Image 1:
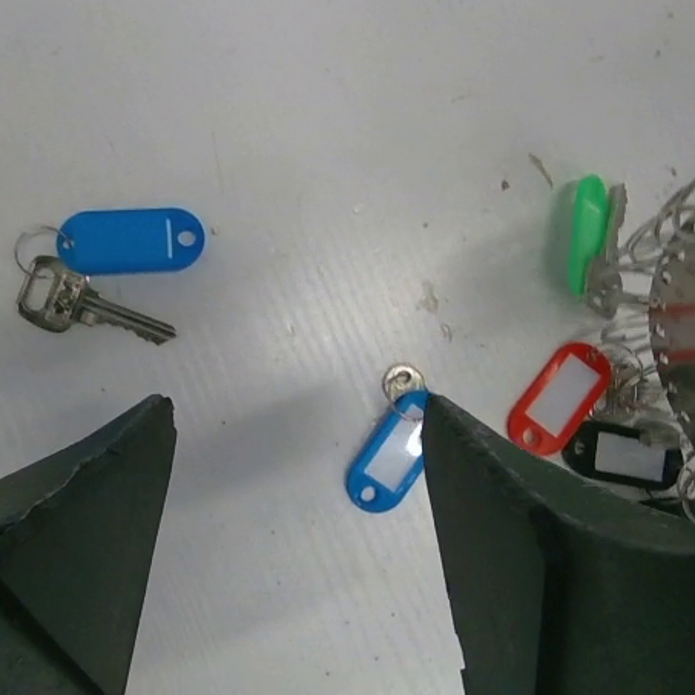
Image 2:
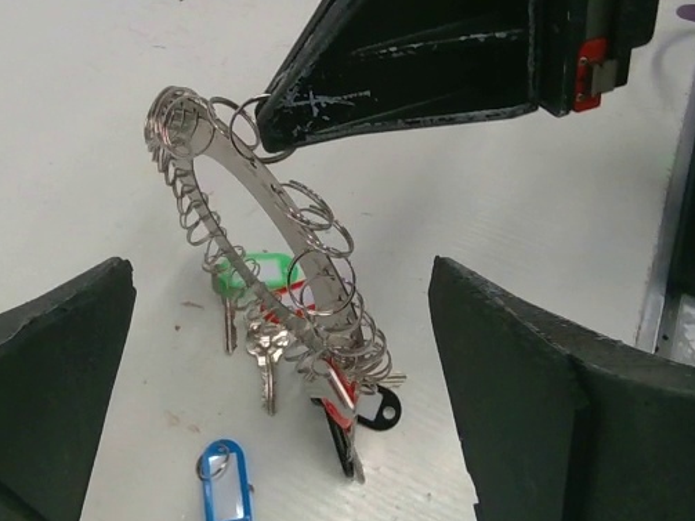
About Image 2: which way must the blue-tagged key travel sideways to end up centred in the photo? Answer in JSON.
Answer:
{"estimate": "right"}
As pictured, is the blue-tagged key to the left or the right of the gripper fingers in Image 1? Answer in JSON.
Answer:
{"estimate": "left"}
